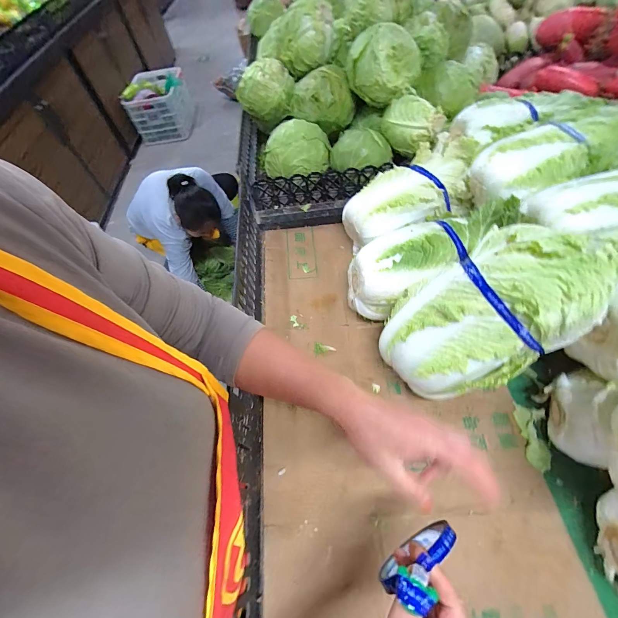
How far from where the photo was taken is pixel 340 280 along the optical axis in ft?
2.280

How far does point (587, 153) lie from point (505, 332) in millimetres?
345

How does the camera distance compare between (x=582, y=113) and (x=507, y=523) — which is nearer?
(x=507, y=523)

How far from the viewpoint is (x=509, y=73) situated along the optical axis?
40.90 inches

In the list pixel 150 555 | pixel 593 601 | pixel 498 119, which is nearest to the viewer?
pixel 150 555

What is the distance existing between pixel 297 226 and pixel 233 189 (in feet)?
4.130

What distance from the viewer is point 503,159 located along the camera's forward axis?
544mm

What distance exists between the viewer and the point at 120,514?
0.525 ft

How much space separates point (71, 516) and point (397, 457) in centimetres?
24.3

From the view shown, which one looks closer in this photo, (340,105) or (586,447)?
(586,447)

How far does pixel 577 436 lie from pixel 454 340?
8.59 inches

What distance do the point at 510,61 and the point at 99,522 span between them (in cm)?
151.6

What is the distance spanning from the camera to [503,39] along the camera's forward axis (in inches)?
41.08

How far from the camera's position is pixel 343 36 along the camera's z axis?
861 mm

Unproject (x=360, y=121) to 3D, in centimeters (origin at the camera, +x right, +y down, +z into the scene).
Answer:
(14.1, -51.4, 84.0)

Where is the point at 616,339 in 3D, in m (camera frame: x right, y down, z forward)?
(0.381, 0.038, 0.380)

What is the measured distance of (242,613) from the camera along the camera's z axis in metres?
0.378

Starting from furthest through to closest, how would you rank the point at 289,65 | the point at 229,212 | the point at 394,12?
the point at 229,212
the point at 289,65
the point at 394,12

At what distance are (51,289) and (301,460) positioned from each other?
1.475 ft

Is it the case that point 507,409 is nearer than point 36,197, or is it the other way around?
point 36,197

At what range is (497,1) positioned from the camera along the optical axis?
1226mm

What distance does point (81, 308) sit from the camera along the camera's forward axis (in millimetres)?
181

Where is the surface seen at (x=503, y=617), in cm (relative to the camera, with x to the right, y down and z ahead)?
(25.0, 39.5, 39.3)
